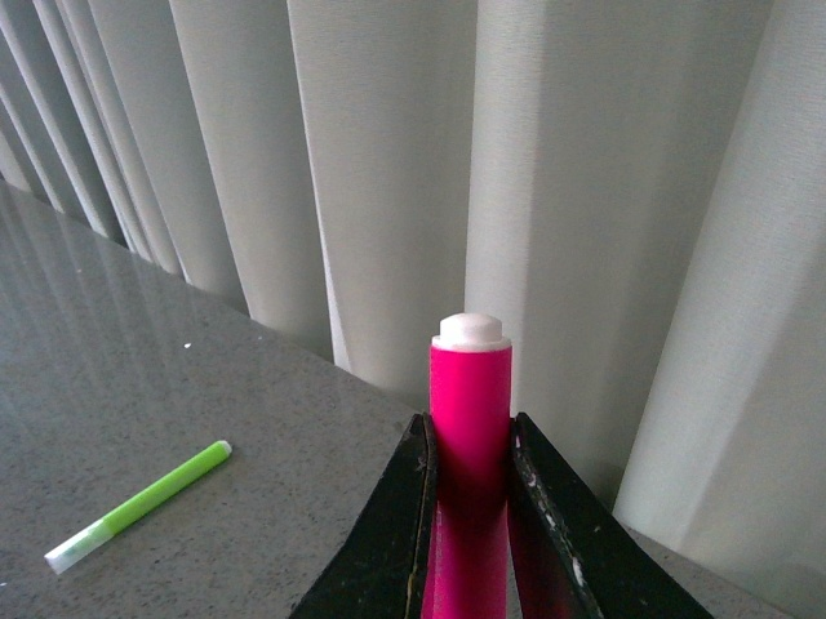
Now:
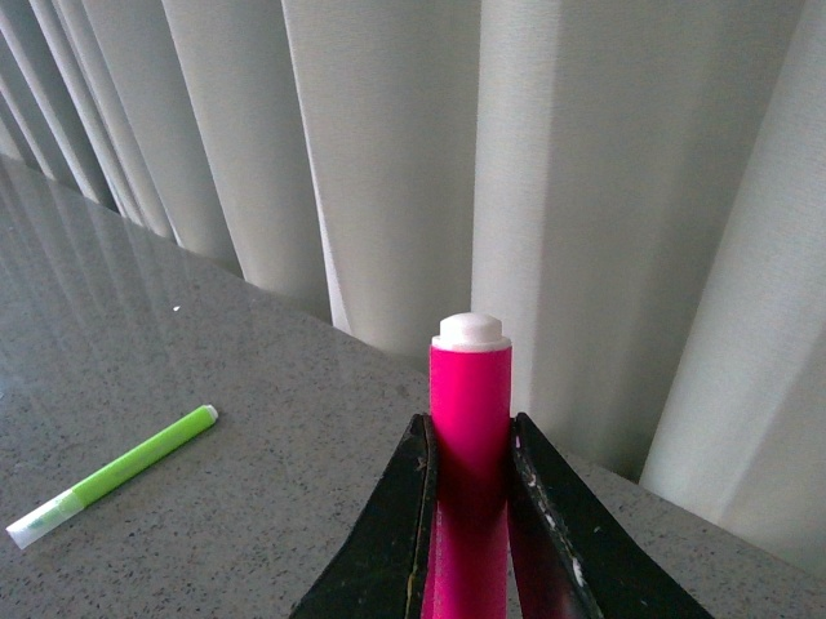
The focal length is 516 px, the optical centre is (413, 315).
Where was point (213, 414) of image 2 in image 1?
[227, 448]
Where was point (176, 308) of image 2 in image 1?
[187, 345]
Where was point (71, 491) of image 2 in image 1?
[102, 521]
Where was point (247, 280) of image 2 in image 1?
[253, 318]
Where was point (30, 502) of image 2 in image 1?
[62, 531]
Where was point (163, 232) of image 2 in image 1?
[172, 269]
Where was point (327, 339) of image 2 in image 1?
[329, 377]
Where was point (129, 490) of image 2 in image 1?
[153, 520]
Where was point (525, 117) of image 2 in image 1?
[509, 206]
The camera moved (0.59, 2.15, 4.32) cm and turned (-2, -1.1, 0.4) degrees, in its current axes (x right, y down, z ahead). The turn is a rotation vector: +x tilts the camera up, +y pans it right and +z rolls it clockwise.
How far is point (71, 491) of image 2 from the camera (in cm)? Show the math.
Same point in image 1: (102, 521)
Lens distortion: small
With the camera's turn undone = (102, 521) rotated by (2, 1.1, -0.4) degrees = (121, 500)
Parallax in x = 121 − 71 = 50 px
Pixels from centre = 121 − 413 = -292 px
Depth = (focal length × move right − pixels from centre × move ahead) / parallax = (516 × 0.59 − (-292) × 4.32) / 50 = (304.44 − (-1261.44)) / 50 = 1565.88 / 50 = 31.3 cm
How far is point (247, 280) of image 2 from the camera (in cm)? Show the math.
Same point in image 1: (253, 318)
Lens distortion: small
With the camera's turn undone = (253, 318) rotated by (2, 1.1, -0.4) degrees = (264, 301)
Parallax in y = 301 − 280 = 21 px
Pixels from centre = 301 − 315 = -14 px
Depth = (focal length × move down − pixels from centre × move ahead) / parallax = (516 × 2.15 − (-14) × 4.32) / 21 = (1109.4 − (-60.48)) / 21 = 1169.88 / 21 = 55.7 cm
